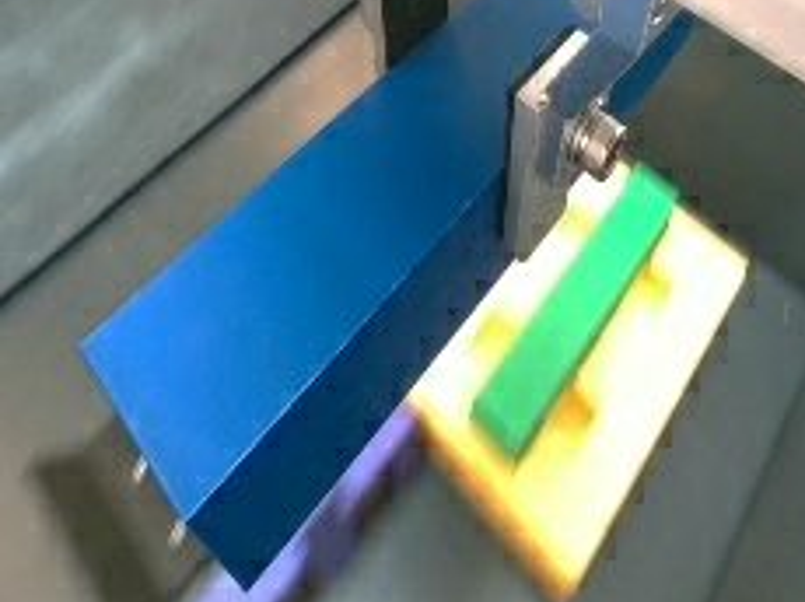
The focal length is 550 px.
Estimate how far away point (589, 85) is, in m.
0.103
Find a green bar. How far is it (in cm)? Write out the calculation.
Pixel: (554, 341)
Opposite edges: (492, 436), (663, 179)
Size in the image = sqrt((663 - 492)^2 + (436 - 179)^2) = 309 px
Physical size ≈ 20.4 cm
Depth = focal length * physical size / size in the image = 550 * 20.4 / 309 = 36.3 cm
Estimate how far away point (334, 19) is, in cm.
62.3
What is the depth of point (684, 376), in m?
0.379
